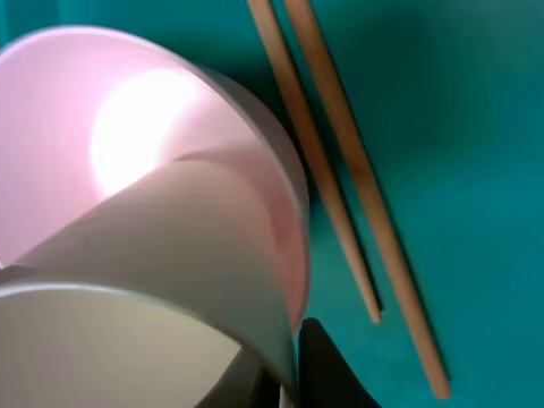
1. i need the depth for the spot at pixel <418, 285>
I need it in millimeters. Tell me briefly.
It's about 144 mm away.
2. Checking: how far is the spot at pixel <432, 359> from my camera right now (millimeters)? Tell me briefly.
That's 149 mm.
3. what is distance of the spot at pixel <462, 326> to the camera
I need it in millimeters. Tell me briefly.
Roughly 145 mm.
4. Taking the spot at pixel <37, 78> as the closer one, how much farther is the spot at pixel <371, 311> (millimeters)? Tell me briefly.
The spot at pixel <371, 311> is 36 mm farther back.
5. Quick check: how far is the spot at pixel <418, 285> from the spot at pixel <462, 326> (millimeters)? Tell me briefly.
About 26 mm, straight-line.
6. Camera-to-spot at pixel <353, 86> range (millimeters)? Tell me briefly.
123 mm.
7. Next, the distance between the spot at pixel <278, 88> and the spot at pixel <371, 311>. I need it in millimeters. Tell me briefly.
I'd say 96 mm.
